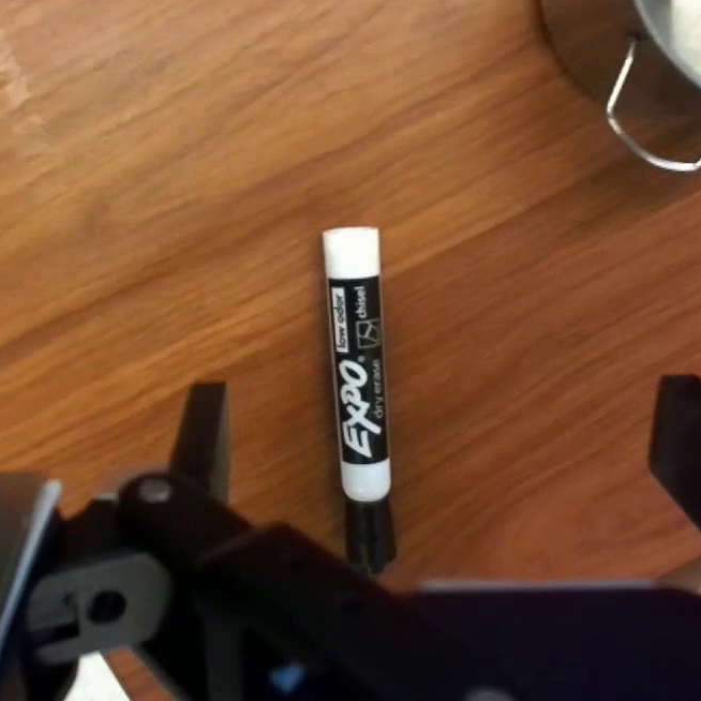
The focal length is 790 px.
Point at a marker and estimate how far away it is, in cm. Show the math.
Position in the image: (347, 243)
Edge pixels: (335, 402), (386, 399)
Size in pixels = √((386 − 335)² + (402 − 399)²) = 51 px
Real size ≈ 1.7 cm
Depth = focal length × real size / size in pixels = 790 × 1.7 / 51 = 26.3 cm
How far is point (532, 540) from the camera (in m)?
0.286
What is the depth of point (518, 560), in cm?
28.6
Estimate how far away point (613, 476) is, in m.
0.283
